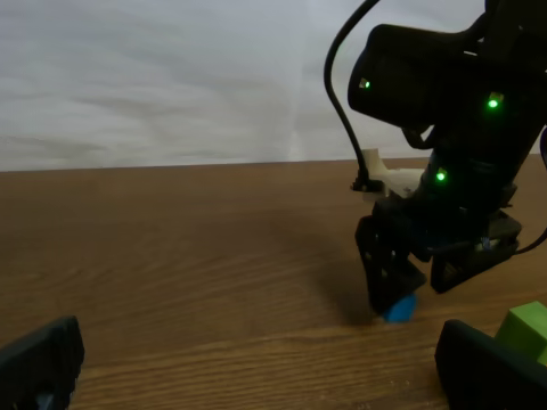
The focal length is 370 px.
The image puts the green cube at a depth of 21.8 cm.
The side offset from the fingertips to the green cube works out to 16.1 cm to the right.
